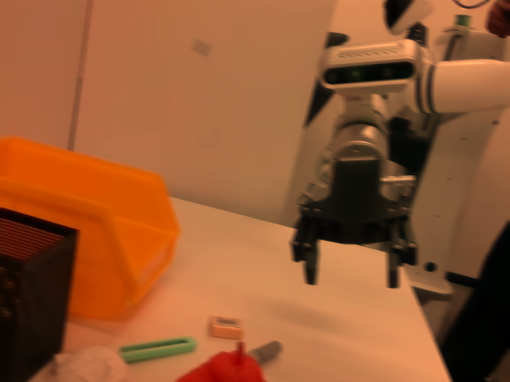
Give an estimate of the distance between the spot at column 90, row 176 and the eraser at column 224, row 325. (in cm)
22.6 centimeters

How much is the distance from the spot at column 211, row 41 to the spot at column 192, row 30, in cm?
3.6 centimeters

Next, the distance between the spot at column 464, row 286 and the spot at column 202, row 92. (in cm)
243.8 centimeters

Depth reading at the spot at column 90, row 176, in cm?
56.6 centimeters

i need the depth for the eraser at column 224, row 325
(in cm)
49.5 centimeters

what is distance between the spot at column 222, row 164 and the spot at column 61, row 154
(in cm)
37.0 centimeters

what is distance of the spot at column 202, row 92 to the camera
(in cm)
86.8 centimeters

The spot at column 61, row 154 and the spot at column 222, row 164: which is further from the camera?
the spot at column 222, row 164

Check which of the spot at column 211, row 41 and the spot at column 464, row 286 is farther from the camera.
the spot at column 464, row 286

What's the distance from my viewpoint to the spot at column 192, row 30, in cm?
84.0 centimeters

